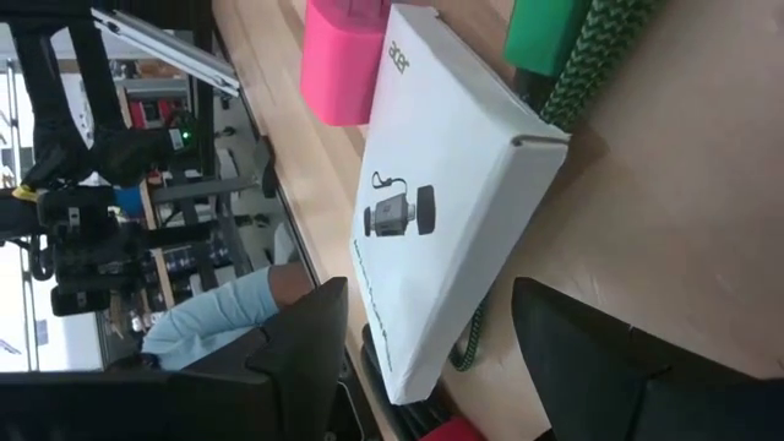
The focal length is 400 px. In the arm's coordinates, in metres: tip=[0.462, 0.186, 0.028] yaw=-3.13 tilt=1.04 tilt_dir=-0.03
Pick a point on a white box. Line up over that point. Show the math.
White box: at (447, 221)
Spot straight below the gripper: (438, 288)
Offset right in the image ≈ 0.003 m
Offset up in the image ≈ 0.021 m
Image right, in the arm's axes = (cos(yaw), sin(yaw)) = (cos(-3.13), sin(-3.13)) = (-1.000, -0.012)
Image up, in the arm's axes = (-sin(yaw), cos(yaw)) = (0.012, -1.000)
Move = offset right × image right + offset up × image up = 0.003 × (-1.000, -0.012) + 0.021 × (0.012, -1.000) = (-0.003, -0.021) m
Target = tip + move = (0.462, 0.186) + (-0.003, -0.021) = (0.459, 0.165) m
Length of the move = √((-0.003)² + (-0.021)²) = 0.021 m
Lined up already (within 0.02 m)? 0.021 ≥ 0.02, so no
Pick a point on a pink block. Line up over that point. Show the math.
Pink block: at (357, 55)
Spot straight below the gripper: (438, 288)
Offset right in the image ≈ -0.057 m
Offset up in the image ≈ 0.064 m
Image right, in the arm's axes = (cos(yaw), sin(yaw)) = (cos(-3.13), sin(-3.13)) = (-1.000, -0.012)
Image up, in the arm's axes = (-sin(yaw), cos(yaw)) = (0.012, -1.000)
Move = offset right × image right + offset up × image up = -0.057 × (-1.000, -0.012) + 0.064 × (0.012, -1.000) = (0.058, -0.063) m
Target = tip + move = (0.462, 0.186) + (0.058, -0.063) = (0.520, 0.123) m
Length of the move = √(0.058² + (-0.063)²) = 0.086 m
Lined up already (within 0.02 m)? 0.086 ≥ 0.02, so no
